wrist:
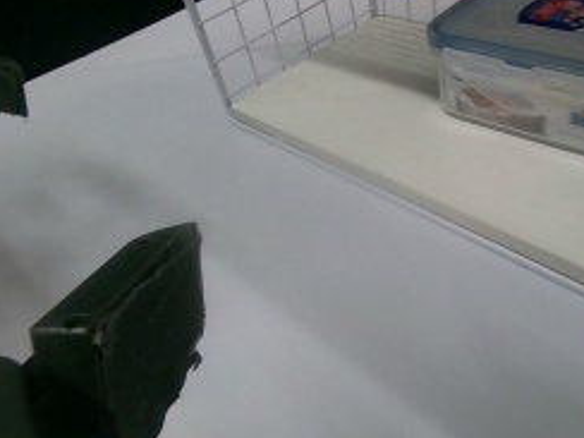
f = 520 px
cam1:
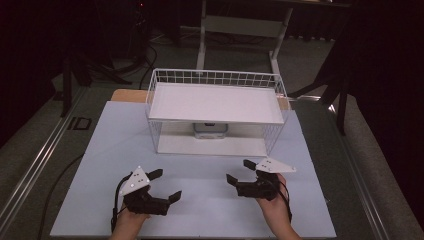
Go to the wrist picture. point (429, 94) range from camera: 12 inches
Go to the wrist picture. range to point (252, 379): 8 inches
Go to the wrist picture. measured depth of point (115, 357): 3 inches
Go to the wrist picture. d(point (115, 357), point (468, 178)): 9 inches
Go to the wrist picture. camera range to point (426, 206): 10 inches
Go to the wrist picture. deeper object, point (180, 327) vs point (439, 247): Point (439, 247)
